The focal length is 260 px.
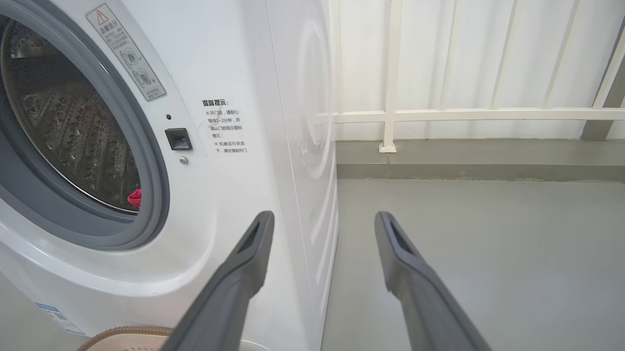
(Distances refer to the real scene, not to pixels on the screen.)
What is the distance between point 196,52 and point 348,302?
556 millimetres

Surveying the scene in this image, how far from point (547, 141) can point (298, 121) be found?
1190mm

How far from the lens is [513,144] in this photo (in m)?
0.996

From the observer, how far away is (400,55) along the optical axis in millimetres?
927

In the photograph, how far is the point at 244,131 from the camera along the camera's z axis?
8.18 inches

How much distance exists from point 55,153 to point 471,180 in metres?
1.136

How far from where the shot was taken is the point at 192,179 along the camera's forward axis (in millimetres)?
267

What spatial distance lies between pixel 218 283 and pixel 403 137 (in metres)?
1.144

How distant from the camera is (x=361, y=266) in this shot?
642mm

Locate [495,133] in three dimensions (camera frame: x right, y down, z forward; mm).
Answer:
(763, -175, 1041)

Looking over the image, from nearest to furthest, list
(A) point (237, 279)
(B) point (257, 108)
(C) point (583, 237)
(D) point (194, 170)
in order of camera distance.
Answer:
(A) point (237, 279) < (B) point (257, 108) < (D) point (194, 170) < (C) point (583, 237)

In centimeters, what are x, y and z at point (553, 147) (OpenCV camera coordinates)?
(92.8, -10.7, 93.8)

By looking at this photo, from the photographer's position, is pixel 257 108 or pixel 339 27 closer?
pixel 257 108

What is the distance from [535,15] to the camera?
79.8 cm

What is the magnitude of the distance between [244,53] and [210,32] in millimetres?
26

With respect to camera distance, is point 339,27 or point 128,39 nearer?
point 128,39

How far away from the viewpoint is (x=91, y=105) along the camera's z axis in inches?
21.49

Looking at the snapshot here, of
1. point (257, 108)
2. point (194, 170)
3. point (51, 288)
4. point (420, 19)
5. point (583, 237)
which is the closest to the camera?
point (257, 108)

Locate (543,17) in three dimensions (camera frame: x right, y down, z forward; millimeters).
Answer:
(771, -528, 798)

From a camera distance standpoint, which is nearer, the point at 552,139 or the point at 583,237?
the point at 583,237

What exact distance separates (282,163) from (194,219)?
0.444 feet

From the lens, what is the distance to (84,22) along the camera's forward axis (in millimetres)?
204

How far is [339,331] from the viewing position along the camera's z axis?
0.511m
